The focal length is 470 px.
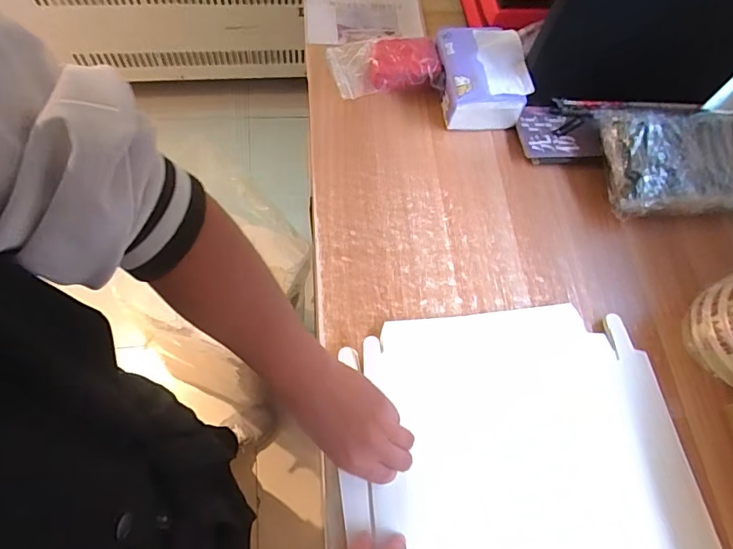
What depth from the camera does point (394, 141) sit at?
626 mm

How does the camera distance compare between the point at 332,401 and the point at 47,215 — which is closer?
the point at 47,215

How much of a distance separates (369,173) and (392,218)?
71 mm

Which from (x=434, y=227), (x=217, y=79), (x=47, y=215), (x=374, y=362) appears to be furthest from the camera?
(x=217, y=79)

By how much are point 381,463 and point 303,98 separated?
1489 mm

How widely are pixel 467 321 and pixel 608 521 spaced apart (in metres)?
0.243

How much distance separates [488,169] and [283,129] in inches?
46.04

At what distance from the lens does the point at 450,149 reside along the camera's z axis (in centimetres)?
63.9

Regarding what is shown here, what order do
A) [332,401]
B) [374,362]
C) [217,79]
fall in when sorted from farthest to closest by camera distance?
[217,79] > [374,362] > [332,401]

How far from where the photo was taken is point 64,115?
0.686 feet

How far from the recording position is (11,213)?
209 millimetres

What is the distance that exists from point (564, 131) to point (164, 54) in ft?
4.085

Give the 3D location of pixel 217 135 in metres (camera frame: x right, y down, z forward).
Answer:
(-0.530, -0.493, 1.653)

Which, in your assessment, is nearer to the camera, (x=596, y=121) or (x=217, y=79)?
(x=596, y=121)

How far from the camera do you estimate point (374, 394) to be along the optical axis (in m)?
0.406

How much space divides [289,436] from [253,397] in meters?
0.144

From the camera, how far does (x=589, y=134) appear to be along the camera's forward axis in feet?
2.100

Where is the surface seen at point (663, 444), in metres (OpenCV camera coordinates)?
(0.315, 0.181, 0.495)

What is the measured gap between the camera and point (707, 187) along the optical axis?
0.583 metres

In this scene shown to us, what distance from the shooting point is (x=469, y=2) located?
40.73 inches

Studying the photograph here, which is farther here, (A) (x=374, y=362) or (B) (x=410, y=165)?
(B) (x=410, y=165)

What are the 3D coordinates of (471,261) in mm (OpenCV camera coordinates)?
(128, -16, 567)

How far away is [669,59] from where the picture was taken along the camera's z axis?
617 millimetres
